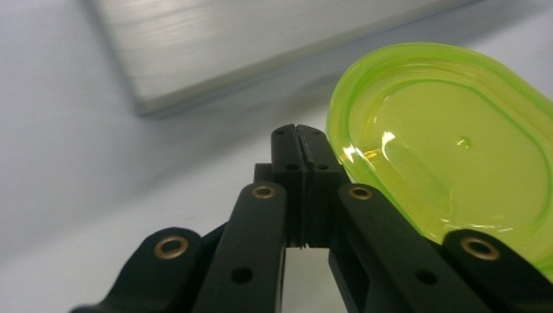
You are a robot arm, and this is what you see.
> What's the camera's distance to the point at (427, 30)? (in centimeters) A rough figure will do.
24 centimeters
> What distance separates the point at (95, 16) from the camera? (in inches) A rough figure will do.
7 inches
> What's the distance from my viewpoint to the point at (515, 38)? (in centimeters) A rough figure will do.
25 centimeters
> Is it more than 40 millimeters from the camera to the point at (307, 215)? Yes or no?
Yes
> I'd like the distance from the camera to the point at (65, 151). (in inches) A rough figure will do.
6 inches
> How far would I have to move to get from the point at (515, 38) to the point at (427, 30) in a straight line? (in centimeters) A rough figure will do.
9 centimeters
